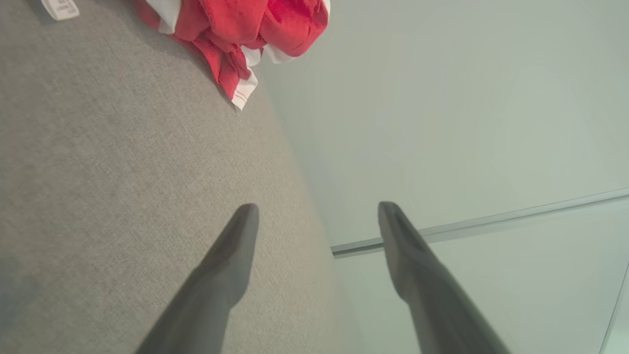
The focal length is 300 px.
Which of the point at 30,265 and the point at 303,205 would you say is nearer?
the point at 30,265

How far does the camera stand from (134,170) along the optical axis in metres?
0.173

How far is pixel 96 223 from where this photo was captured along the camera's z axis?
0.484ft

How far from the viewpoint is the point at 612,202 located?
815mm

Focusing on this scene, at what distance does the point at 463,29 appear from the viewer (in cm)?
66.4

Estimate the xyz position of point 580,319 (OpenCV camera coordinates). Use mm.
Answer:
(999, 534, 1045)

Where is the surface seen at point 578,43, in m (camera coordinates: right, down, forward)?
(0.588, -0.299, 0.645)

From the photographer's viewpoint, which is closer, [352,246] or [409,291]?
[409,291]

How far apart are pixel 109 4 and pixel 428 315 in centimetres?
23.2

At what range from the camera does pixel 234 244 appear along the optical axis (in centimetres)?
8.4

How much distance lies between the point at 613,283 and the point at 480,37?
98.2 centimetres

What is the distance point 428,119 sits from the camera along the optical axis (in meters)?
0.770

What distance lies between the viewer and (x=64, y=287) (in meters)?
0.129

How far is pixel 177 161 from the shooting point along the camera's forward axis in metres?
0.207

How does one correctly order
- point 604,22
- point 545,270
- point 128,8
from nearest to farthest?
point 128,8, point 604,22, point 545,270

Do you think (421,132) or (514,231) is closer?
(421,132)

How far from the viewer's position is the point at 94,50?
0.546ft

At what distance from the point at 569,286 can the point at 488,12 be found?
3.133ft

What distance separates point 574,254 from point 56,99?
1.266m

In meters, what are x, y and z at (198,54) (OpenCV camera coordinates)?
(-0.098, -0.104, 0.262)

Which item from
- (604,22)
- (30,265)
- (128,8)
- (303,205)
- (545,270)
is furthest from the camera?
(545,270)

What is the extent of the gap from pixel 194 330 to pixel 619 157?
108.5cm

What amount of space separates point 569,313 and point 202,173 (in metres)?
1.407
